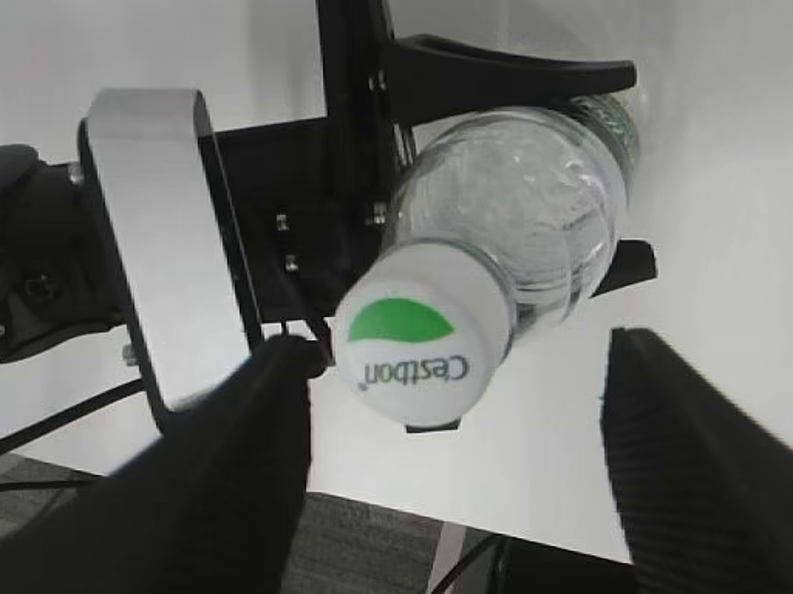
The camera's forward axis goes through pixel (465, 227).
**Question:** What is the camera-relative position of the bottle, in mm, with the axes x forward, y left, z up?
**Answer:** [186, -9, 2]

